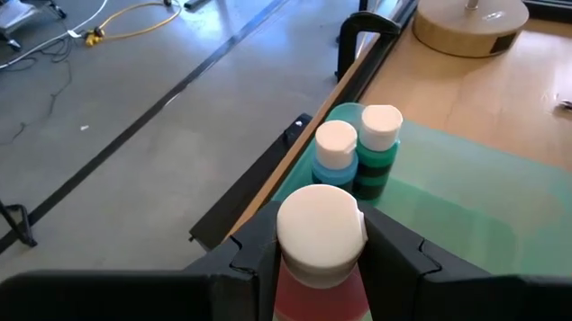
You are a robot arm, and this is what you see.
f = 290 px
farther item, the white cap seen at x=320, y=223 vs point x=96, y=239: point x=96, y=239
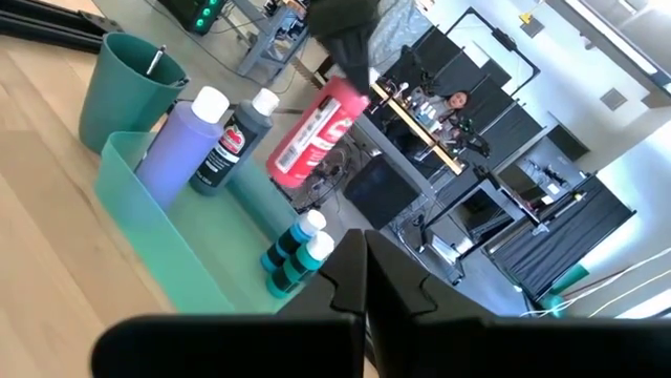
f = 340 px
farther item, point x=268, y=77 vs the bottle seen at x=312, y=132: point x=268, y=77
